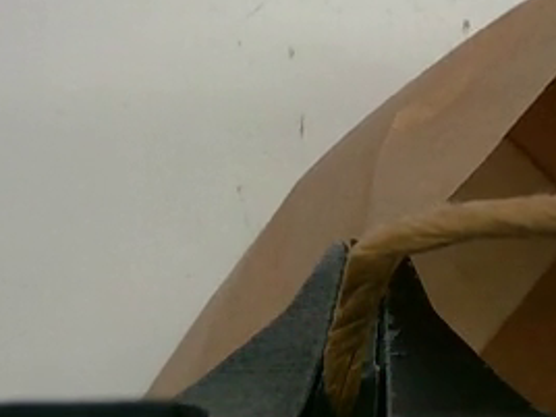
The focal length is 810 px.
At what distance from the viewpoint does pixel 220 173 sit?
0.479 m

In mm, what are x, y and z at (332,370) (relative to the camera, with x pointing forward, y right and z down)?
(91, 6, 18)

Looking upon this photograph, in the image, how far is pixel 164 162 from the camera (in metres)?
0.487

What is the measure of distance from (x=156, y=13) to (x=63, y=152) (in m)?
0.103

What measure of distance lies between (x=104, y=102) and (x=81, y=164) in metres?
0.040

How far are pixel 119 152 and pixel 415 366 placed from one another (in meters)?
0.420

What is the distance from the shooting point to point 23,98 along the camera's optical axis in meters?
0.516

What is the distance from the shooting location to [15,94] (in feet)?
1.698

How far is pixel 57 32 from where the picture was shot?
0.525 meters

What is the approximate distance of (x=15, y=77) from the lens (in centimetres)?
52.1

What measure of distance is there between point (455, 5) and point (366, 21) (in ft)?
0.183

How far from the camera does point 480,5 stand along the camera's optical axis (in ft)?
1.571

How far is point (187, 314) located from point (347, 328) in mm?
361

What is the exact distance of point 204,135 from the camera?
487 mm

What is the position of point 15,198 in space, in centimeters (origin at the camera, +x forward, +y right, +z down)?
(49.8, -15.0, -0.7)

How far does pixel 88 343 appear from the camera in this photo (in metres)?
0.465

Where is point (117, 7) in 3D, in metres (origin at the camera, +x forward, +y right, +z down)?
(0.523, -0.099, -0.127)

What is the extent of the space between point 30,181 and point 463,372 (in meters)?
0.443
